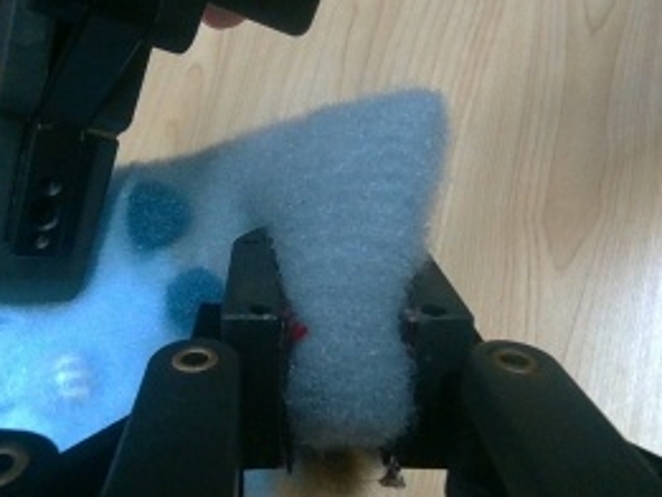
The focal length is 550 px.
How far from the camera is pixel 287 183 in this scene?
9.2cm

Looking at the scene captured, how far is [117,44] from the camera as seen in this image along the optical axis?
96mm

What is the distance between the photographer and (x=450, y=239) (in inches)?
10.49

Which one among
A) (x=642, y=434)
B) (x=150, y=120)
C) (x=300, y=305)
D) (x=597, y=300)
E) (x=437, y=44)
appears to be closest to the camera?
(x=300, y=305)

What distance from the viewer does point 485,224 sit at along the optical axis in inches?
10.45

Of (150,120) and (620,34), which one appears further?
(150,120)

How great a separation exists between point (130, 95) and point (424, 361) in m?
0.081

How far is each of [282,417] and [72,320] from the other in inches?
2.79

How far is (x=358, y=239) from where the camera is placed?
85mm

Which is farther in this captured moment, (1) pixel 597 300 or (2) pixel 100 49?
(1) pixel 597 300

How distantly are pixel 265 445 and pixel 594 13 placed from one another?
29.9 cm

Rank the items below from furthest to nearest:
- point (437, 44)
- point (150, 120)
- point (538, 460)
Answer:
1. point (150, 120)
2. point (437, 44)
3. point (538, 460)

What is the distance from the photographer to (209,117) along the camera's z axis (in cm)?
32.6

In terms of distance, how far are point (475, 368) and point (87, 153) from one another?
91 millimetres

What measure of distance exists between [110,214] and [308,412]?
0.070 m

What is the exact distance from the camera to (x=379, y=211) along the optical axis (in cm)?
8.5

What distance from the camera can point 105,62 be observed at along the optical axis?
0.099 metres

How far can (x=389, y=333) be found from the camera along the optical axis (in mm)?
80

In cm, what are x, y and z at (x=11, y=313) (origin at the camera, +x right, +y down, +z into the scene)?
(-7.2, 1.5, 11.6)

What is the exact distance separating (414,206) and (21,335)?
0.304 feet

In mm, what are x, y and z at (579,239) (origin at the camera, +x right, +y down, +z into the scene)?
(108, -4, 254)

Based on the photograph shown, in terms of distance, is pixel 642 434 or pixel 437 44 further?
pixel 437 44

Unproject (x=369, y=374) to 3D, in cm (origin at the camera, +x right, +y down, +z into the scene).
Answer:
(0.5, 1.8, 7.8)
